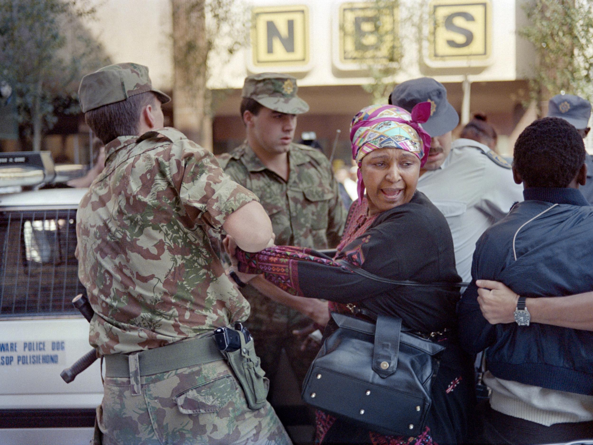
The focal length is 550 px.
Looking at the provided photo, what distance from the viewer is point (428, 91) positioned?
2283 mm

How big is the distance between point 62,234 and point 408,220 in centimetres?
155

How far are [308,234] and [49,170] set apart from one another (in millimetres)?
1336

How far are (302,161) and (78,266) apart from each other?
1.44 meters

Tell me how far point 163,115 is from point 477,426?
5.10 ft

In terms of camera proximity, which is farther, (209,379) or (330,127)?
(330,127)

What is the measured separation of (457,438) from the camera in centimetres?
185

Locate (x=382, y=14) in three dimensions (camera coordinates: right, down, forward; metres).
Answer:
(1.51, -3.63, 9.66)

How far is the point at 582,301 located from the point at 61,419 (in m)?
2.04

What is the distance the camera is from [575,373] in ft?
5.34

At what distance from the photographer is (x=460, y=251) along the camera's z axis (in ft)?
7.32

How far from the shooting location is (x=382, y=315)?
1786 mm

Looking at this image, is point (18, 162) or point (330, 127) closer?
point (18, 162)

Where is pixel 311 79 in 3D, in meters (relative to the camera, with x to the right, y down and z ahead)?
(0.31, -2.93, 11.37)

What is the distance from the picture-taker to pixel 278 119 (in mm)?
2898

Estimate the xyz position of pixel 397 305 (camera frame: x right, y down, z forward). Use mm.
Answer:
(324, 266, 1775)

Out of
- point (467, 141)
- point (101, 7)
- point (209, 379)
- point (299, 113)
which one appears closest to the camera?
point (209, 379)

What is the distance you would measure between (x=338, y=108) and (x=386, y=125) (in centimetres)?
1027

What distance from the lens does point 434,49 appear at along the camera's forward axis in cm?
999

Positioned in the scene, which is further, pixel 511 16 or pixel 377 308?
pixel 511 16

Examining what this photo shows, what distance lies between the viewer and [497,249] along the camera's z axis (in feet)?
5.63

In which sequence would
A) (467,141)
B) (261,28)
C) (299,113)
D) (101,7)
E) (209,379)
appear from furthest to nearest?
(261,28)
(101,7)
(299,113)
(467,141)
(209,379)

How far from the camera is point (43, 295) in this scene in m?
2.39
